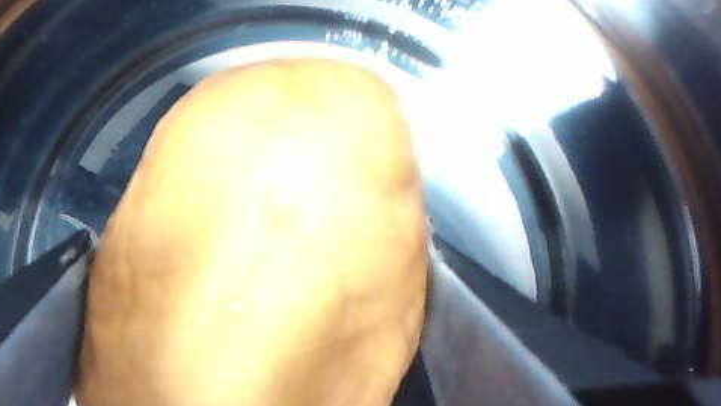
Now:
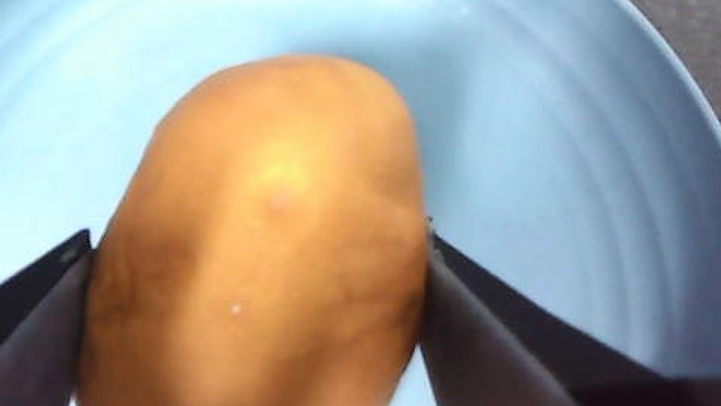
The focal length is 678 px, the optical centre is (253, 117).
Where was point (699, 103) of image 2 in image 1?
out of view
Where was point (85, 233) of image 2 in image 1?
on the gripper
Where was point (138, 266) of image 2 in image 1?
moved
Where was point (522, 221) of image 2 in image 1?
out of view
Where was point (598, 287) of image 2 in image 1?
out of view
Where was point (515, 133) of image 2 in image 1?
out of view
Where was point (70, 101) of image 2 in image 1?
out of view
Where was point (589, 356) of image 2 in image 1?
on the gripper
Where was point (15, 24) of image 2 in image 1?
out of view
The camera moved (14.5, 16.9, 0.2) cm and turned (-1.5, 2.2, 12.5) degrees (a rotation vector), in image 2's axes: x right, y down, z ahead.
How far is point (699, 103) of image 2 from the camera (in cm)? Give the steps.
Same point in image 1: out of view, so can't triangulate
Depth by eye ≈ 14.1 cm
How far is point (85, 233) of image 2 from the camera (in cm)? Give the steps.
Same point in image 1: it moves with the camera, so can't triangulate
Depth by eye ≈ 12.8 cm
